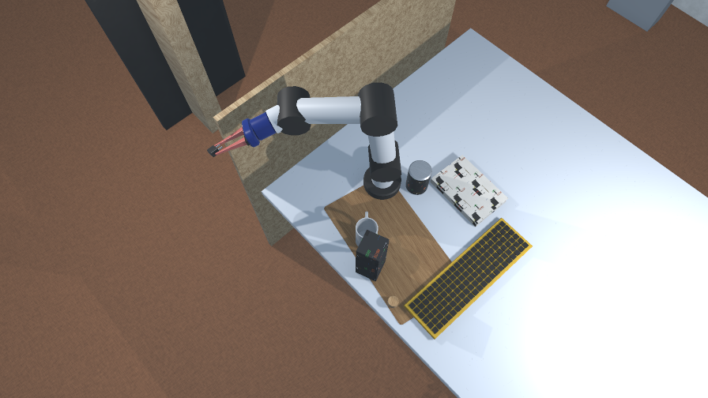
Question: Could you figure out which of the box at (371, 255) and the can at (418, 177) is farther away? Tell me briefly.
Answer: The can is further away.

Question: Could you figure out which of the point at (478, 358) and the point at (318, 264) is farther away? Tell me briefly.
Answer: The point at (318, 264) is further away.

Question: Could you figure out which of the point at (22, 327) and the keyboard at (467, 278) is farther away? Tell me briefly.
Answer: The point at (22, 327) is further away.

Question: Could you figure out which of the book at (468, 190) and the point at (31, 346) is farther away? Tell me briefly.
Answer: The point at (31, 346) is further away.

